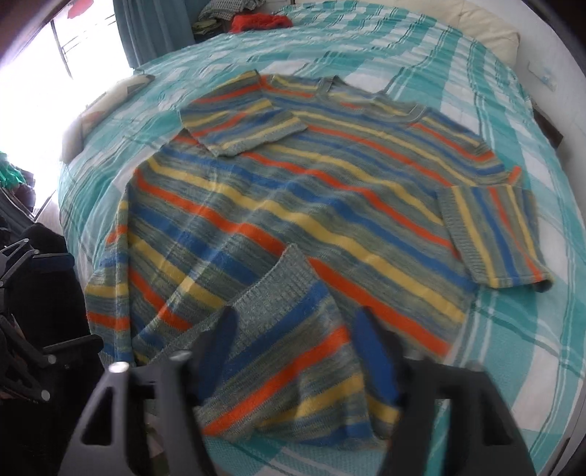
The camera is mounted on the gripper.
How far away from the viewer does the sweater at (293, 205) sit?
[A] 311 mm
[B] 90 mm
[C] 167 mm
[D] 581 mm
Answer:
C
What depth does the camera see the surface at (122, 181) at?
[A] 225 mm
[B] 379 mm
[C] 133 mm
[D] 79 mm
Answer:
A
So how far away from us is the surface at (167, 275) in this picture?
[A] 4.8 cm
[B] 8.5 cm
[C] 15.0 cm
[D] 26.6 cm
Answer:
C
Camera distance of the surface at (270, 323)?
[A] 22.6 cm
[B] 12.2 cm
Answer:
B
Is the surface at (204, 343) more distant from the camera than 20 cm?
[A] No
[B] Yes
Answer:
A
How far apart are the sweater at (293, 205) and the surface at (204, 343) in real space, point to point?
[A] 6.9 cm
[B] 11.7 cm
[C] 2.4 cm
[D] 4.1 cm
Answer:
B
